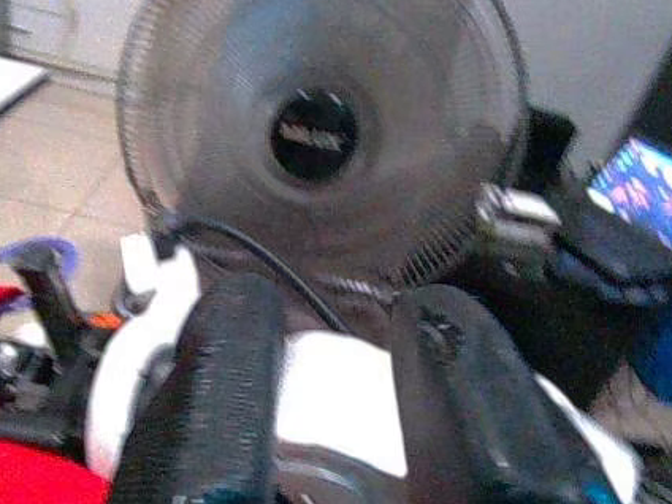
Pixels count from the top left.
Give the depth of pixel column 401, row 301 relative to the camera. About 9.0 centimetres from the camera.
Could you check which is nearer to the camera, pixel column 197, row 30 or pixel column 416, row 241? Pixel column 197, row 30, it seems.
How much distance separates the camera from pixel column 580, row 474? That's 6.4 centimetres.
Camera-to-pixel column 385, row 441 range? Depth: 19.6 centimetres.
